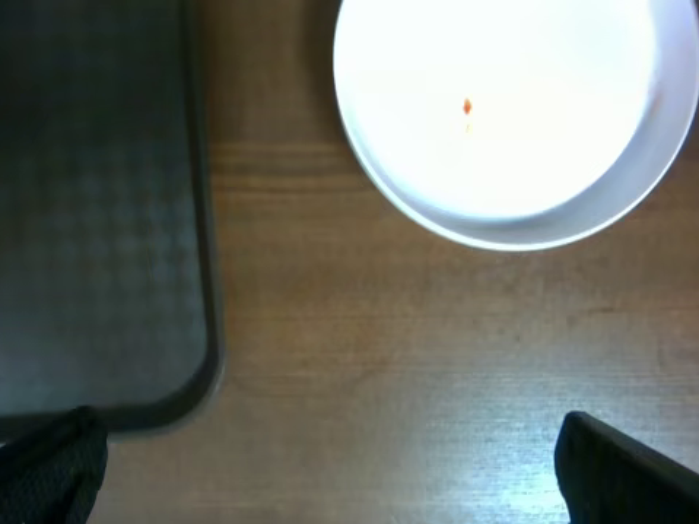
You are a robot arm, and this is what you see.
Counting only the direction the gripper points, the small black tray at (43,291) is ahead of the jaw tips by 16.5 cm.
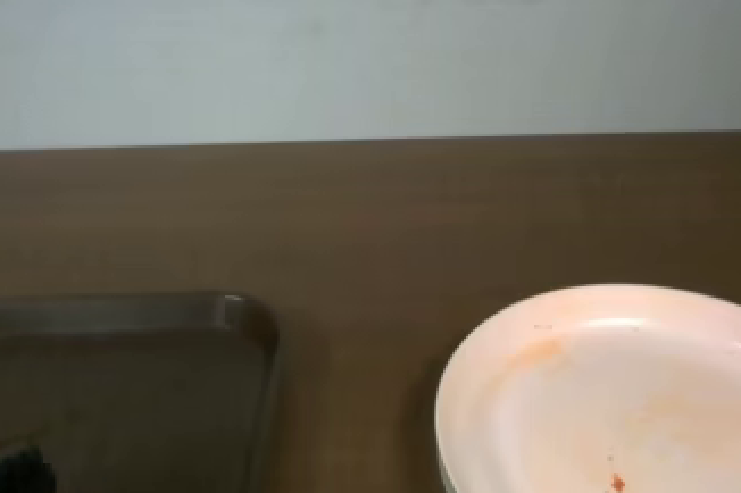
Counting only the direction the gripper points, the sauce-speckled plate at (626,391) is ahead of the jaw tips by 20.2 cm.
